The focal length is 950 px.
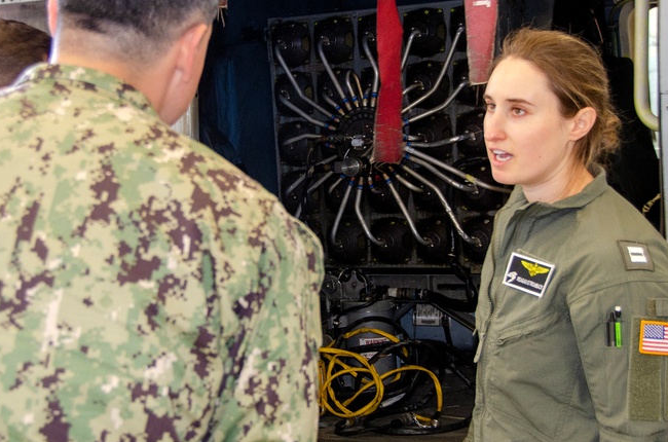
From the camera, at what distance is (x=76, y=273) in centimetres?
118

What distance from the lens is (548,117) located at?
6.97ft

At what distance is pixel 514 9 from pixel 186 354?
4661 mm

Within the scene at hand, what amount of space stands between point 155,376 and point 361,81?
464cm

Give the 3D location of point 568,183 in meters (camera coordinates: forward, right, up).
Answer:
(2.14, 0.53, 0.08)

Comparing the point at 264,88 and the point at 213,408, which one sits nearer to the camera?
the point at 213,408

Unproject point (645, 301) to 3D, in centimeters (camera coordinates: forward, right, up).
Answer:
(189, 61, -16)

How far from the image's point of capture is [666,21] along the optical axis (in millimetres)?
2726

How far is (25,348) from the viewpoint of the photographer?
1.18 m

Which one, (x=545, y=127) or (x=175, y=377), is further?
(x=545, y=127)

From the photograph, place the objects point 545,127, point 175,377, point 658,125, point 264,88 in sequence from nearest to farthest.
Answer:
point 175,377
point 545,127
point 658,125
point 264,88

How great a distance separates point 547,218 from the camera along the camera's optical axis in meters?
2.11

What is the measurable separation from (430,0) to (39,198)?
228 inches

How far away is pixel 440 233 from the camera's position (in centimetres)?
552

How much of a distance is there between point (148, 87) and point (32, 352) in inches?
16.1

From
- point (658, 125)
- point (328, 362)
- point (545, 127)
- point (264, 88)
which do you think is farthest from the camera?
point (264, 88)

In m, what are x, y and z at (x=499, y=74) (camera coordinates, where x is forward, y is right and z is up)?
(2.20, 0.38, 0.34)

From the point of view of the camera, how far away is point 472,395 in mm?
5124

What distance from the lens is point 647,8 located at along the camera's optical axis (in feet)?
9.19

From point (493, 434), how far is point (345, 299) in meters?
3.65

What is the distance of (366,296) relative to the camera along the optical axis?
5.66 meters

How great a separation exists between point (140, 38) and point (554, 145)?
1.12 meters
